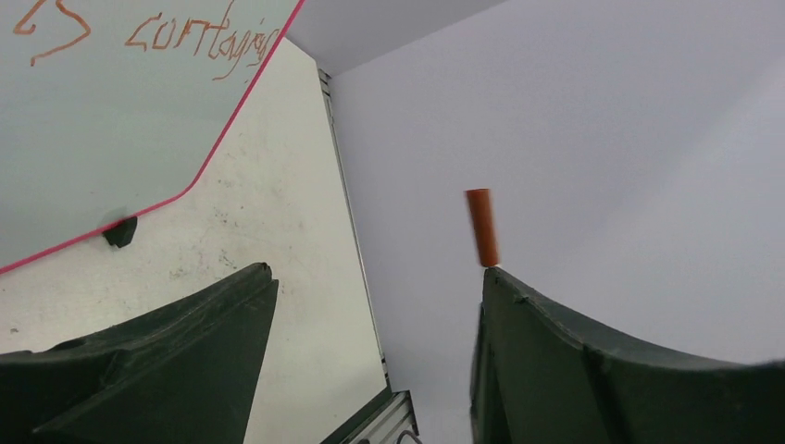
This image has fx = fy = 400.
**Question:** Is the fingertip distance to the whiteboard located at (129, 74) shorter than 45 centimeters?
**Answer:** Yes

